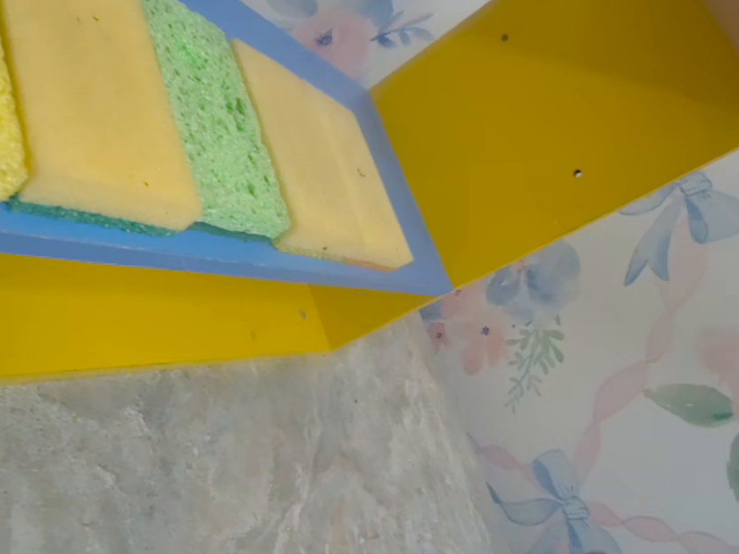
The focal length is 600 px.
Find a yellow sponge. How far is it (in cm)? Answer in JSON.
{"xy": [324, 161], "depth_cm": 35.3}
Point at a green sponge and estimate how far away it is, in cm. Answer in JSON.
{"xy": [193, 50], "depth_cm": 29.1}
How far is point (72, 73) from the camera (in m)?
0.206
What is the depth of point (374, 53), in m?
0.839
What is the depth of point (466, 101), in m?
0.529
